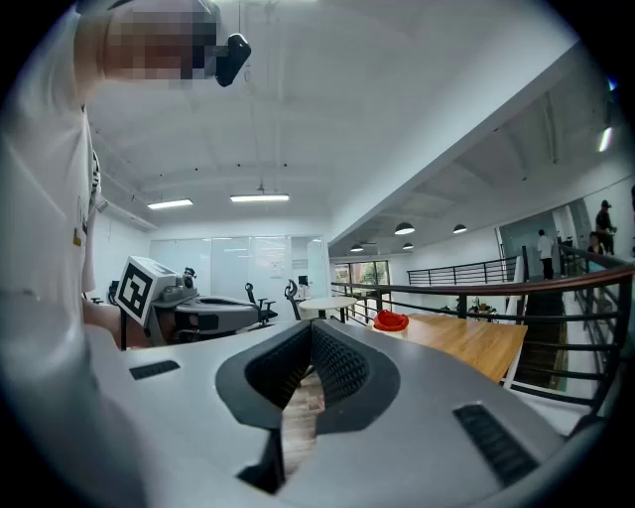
> the depth at the spot at pixel (330, 162)? In m, please.
3.18 m
> please estimate depth for the spot at pixel (295, 234)
In m, please.
4.25 m
> Which object, the spot at pixel (231, 203) or the spot at pixel (413, 335), has more distance to the camera?
The spot at pixel (231, 203)
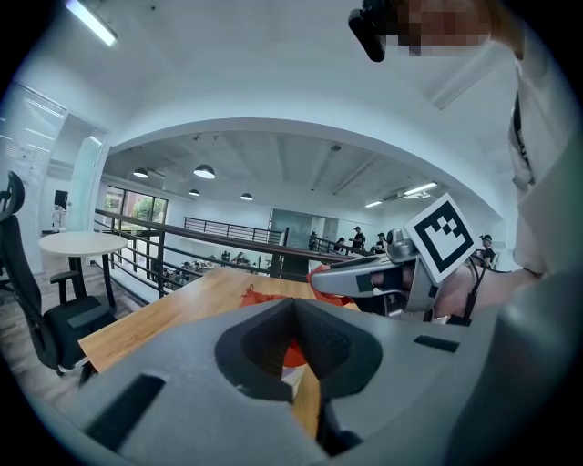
> the depth at the spot at pixel (402, 174)? In m, please.
3.55 m
> please estimate depth for the spot at pixel (180, 308)
In m, please.
0.44 m
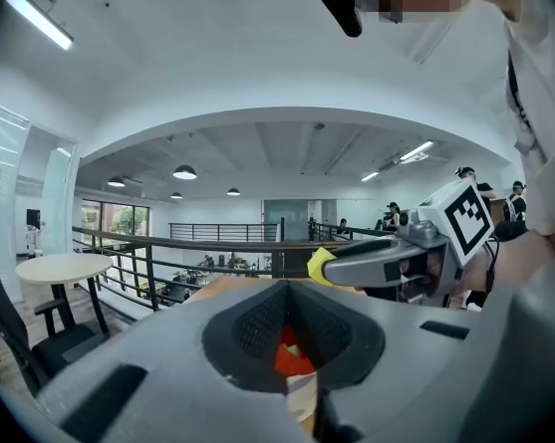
> the depth at the spot at pixel (290, 112)? In m, please.
1.17 m
> please estimate depth for the spot at pixel (205, 209)
In m, please.
7.24 m
